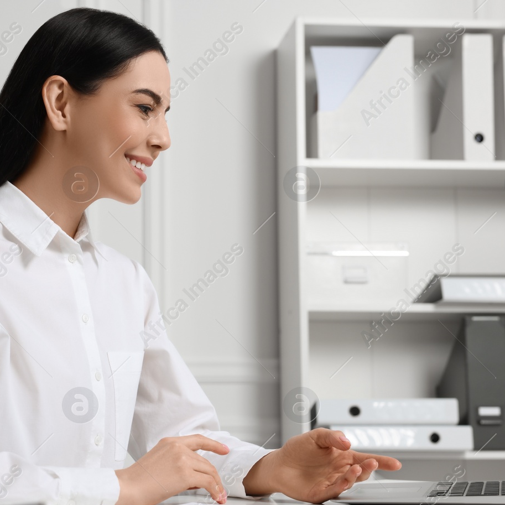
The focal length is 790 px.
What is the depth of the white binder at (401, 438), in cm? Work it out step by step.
Opposite edges: (330, 427), (472, 428)
Physical span ≈ 38.1 cm
Apparent span = √((472 − 330)² + (428 − 427)²) = 142 px
Distance = focal length × physical span ÷ apparent span = 790 × 38.1 ÷ 142 = 212.0 cm
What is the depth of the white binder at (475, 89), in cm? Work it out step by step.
Opposite edges: (477, 34), (479, 161)
Physical span ≈ 37.6 cm
Apparent span = √((479 − 477)² + (161 − 34)²) = 127 px
Distance = focal length × physical span ÷ apparent span = 790 × 37.6 ÷ 127 = 233.9 cm
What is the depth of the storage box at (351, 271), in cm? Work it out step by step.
Opposite edges: (304, 271), (407, 273)
Physical span ≈ 31.3 cm
Apparent span = √((407 − 304)² + (273 − 271)²) = 103 px
Distance = focal length × physical span ÷ apparent span = 790 × 31.3 ÷ 103 = 240.1 cm
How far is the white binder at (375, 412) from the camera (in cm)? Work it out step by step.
Opposite edges: (310, 412), (459, 411)
Physical span ≈ 40.0 cm
Apparent span = √((459 − 310)² + (412 − 411)²) = 149 px
Distance = focal length × physical span ÷ apparent span = 790 × 40.0 ÷ 149 = 212.1 cm
